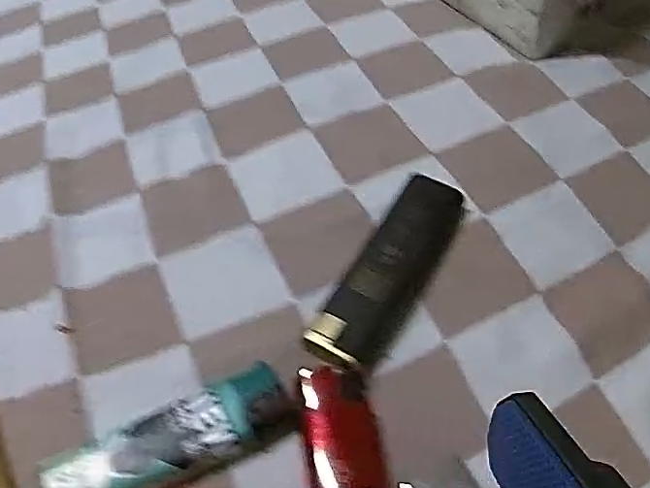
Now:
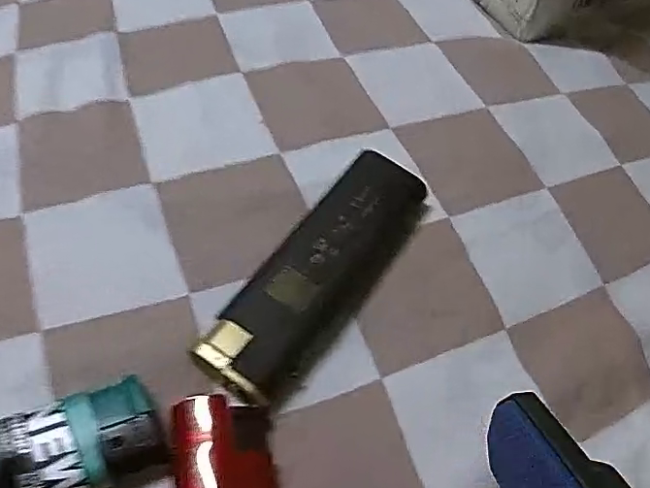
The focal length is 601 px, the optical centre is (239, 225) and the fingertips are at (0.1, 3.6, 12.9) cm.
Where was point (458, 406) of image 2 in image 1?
[506, 355]
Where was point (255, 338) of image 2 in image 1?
[348, 323]
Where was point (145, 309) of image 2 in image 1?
[263, 315]
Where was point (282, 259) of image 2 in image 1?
[361, 265]
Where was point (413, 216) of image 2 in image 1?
[456, 218]
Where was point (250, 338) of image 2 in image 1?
[345, 324]
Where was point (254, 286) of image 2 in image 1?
[343, 287]
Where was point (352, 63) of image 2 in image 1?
[395, 106]
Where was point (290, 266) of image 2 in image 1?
[367, 268]
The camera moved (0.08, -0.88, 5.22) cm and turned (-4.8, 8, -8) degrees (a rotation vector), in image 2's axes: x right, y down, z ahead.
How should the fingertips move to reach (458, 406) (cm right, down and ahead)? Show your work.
Same point in image 1: (506, 355)
Lens distortion: noticeable, but triangulation still works here
With the camera's turn undone = (506, 355) rotated by (4.8, -8, 8) degrees = (392, 326)
Parallax in y = 326 - 406 = -80 px
Pixels from centre = 326 - 225 = 101 px
Depth = (focal length × move down - pixels from centre × move ahead) / parallax = (601 × (-0.88) - 101 × 5.22) / (-80) = (-528.88 - 527.22) / (-80) = -1056.1 / (-80) = 13.2 cm
Right of the camera ≈ 5.2 cm
Down from the camera ≈ 4.3 cm
From the fingertips = (right, down, depth) - fingertips = (5.2, 4.3, 13.2) - (0.1, 3.6, 12.9) = (5.1, 0.7, 0.3) cm
If I closed now, would that point be between the fingertips? no
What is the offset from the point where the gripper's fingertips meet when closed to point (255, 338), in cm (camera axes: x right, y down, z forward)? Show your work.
Same point in image 1: (348, 323)
Lens distortion: small
With the camera's turn undone = (348, 323) rotated by (4.8, -8, 8) degrees = (252, 279)
Parallax in y = 279 - 338 = -59 px
Pixels from centre = 279 - 225 = 54 px
Depth = (focal length × move down - pixels from centre × move ahead) / parallax = (601 × (-0.88) - 54 × 5.22) / (-59) = (-528.88 - 281.88) / (-59) = -810.76 / (-59) = 13.7 cm
Right of the camera = (x - centre x) × depth / focal length = (255 - 239) × 13.7 / 601 = 0.4 cm
Down from the camera = (y - centre y) × depth / focal length = (338 - 225) × 13.7 / 601 = 2.6 cm
From the fingertips = (right, down, depth) - fingertips = (0.4, 2.6, 13.7) - (0.1, 3.6, 12.9) = (0.3, -1.0, 0.8) cm
If I closed now, would that point be between the fingertips? maybe
